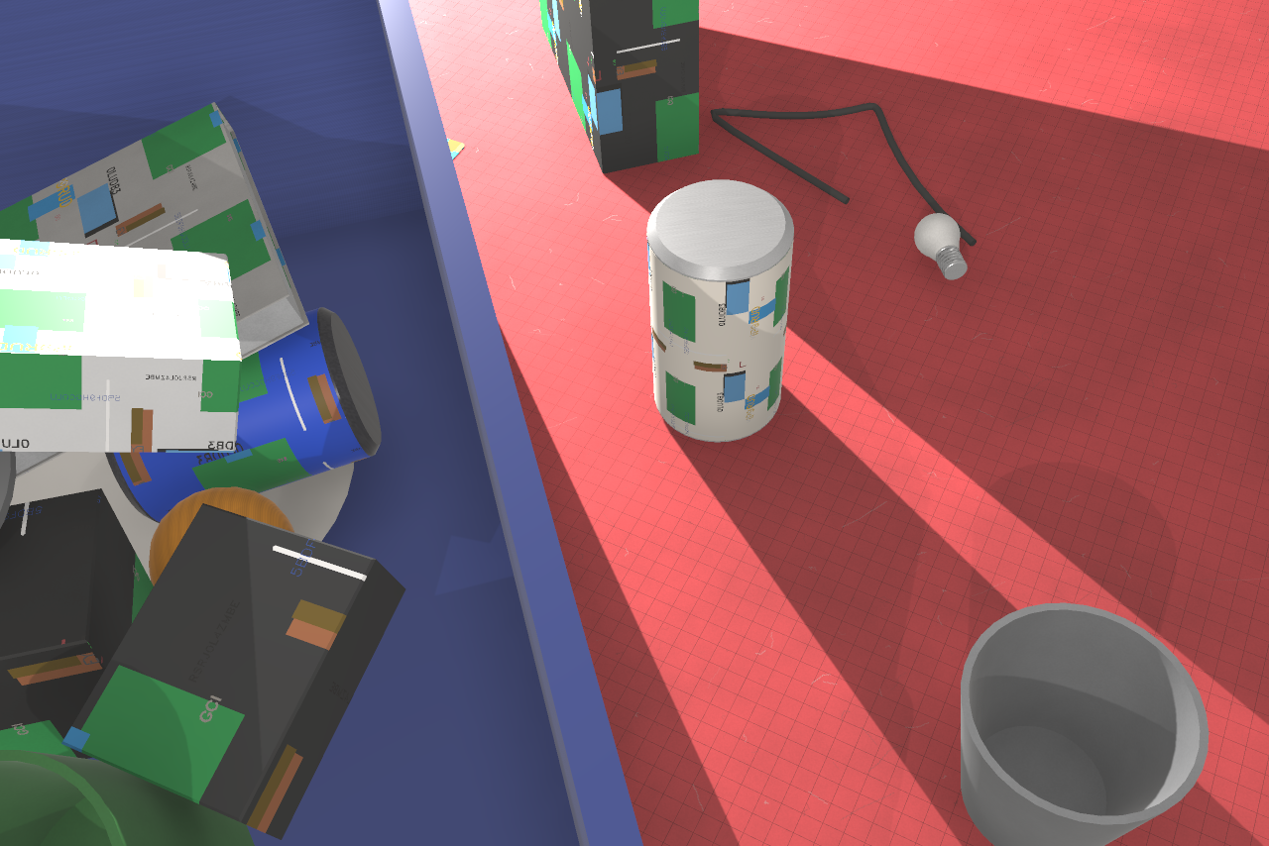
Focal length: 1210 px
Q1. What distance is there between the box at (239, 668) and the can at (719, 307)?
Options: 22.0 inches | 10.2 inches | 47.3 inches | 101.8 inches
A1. 10.2 inches

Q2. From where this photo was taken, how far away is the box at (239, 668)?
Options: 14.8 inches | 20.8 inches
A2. 14.8 inches

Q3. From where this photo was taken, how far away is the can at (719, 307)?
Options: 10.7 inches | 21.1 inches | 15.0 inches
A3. 21.1 inches

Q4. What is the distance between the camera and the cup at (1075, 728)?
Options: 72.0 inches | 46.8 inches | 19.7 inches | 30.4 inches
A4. 19.7 inches

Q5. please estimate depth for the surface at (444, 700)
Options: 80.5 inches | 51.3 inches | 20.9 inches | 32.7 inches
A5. 20.9 inches

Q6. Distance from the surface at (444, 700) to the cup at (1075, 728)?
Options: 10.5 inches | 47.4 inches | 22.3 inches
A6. 10.5 inches

